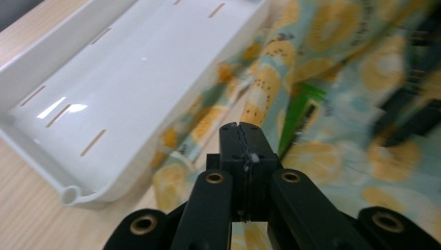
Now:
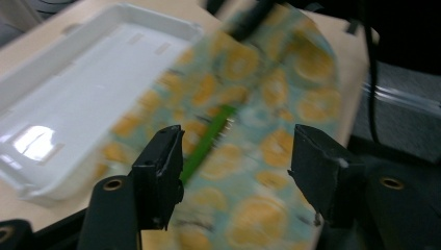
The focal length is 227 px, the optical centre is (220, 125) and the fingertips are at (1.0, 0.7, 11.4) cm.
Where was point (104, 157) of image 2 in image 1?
[163, 144]
